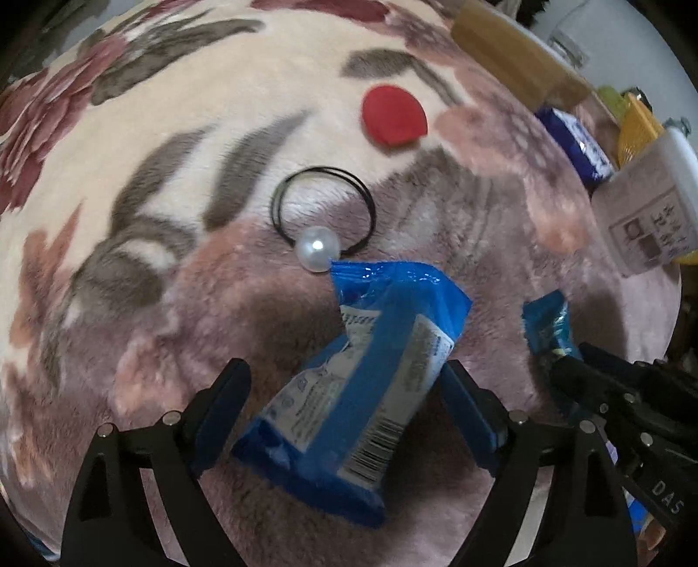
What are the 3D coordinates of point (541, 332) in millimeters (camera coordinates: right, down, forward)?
(106, 23, 119)

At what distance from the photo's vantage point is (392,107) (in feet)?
0.436

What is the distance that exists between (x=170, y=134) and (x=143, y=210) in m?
0.062

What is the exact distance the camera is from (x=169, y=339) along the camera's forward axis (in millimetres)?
121

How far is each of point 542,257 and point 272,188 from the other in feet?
0.576

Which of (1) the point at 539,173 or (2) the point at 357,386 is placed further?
(1) the point at 539,173

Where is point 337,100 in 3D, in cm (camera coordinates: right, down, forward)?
(-0.8, -13.6, 15.6)

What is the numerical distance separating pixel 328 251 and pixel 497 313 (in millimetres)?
101

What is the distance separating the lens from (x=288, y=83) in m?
0.152

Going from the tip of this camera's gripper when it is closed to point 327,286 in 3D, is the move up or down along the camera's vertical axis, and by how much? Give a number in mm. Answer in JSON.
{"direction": "up", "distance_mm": 37}

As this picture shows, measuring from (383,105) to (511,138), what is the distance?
0.113 meters

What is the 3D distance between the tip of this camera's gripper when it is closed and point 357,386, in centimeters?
3.9

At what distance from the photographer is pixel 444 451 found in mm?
109

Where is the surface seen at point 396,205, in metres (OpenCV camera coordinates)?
(0.028, -0.049, 0.148)

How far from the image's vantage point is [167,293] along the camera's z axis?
122 millimetres

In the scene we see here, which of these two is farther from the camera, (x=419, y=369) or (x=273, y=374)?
(x=273, y=374)

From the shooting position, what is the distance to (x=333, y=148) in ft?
0.490

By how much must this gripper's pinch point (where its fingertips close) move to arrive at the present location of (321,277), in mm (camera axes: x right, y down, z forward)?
(-14, -42, 11)

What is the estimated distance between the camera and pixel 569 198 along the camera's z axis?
0.158 m

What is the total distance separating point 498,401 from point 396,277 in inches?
2.57

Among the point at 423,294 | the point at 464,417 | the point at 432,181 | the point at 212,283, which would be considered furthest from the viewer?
the point at 432,181

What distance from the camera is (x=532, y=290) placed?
14.0 centimetres

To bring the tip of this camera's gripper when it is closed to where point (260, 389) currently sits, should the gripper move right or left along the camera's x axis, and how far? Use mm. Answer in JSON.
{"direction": "left", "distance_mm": 46}

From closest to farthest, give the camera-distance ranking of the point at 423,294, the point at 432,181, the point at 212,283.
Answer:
the point at 423,294
the point at 212,283
the point at 432,181

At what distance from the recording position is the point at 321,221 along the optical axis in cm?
14.2

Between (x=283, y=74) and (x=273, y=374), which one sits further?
(x=283, y=74)

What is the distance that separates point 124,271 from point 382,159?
17.0 centimetres
